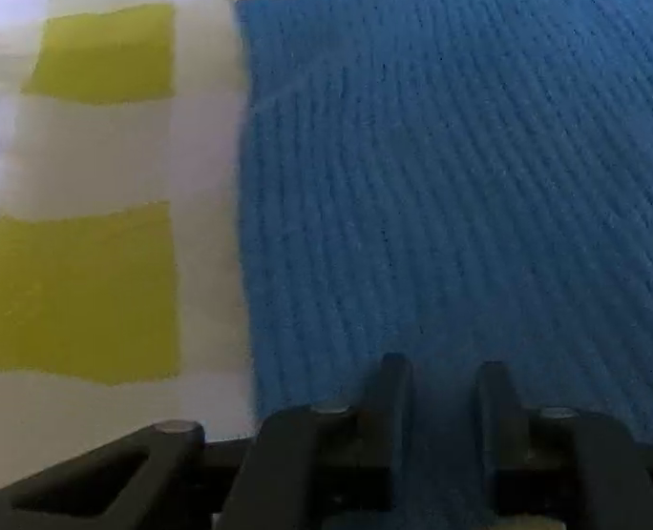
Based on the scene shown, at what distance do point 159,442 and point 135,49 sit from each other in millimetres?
192

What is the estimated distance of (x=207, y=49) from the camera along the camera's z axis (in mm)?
248

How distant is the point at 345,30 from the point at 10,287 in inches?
5.61

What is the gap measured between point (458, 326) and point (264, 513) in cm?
9.7

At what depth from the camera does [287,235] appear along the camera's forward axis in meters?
0.189

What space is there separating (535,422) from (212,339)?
0.304 feet

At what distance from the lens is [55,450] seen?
0.506ft

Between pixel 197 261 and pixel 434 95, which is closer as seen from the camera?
pixel 197 261

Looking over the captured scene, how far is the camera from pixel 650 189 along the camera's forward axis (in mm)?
190

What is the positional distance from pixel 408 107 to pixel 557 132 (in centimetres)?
4.7

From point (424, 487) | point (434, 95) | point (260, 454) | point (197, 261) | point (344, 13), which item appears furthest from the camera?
point (344, 13)

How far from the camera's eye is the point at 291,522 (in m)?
0.074

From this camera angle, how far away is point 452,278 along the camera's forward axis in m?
0.177

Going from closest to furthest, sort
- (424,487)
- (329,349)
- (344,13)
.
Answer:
(424,487) → (329,349) → (344,13)

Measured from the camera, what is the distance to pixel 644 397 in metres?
0.149

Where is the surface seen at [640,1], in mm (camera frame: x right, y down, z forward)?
(124, -106, 253)

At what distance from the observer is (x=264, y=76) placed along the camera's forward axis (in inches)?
9.12

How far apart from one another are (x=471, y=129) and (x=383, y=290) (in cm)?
6.5

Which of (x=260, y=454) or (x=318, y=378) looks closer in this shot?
(x=260, y=454)

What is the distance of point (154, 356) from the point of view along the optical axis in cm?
17.1

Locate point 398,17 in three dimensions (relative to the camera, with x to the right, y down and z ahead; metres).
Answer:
(0.025, -0.089, 0.246)

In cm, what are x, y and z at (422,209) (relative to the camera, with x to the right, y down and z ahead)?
(2.6, -1.5, 19.2)

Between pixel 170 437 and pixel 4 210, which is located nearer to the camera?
pixel 170 437
